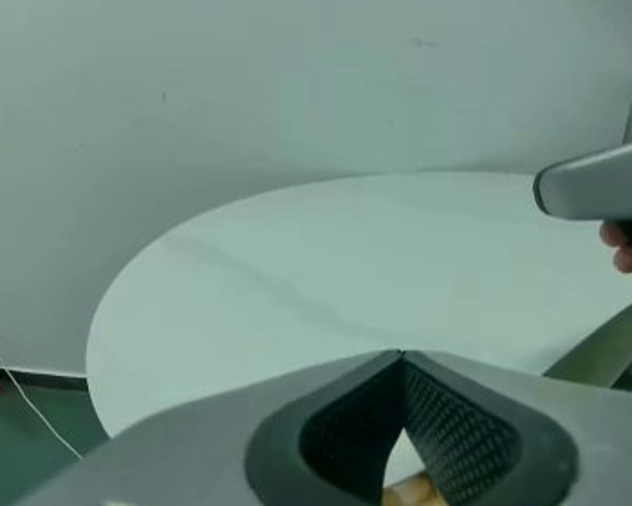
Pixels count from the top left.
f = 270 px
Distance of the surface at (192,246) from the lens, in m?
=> About 0.416 meters.
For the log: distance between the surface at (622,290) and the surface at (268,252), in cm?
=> Straight line: 47.1 centimeters.
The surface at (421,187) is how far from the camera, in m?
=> 0.534 meters or so.
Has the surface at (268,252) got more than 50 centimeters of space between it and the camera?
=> no
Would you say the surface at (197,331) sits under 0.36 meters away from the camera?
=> yes
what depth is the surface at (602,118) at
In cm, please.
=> Its depth is about 52.3 centimeters.
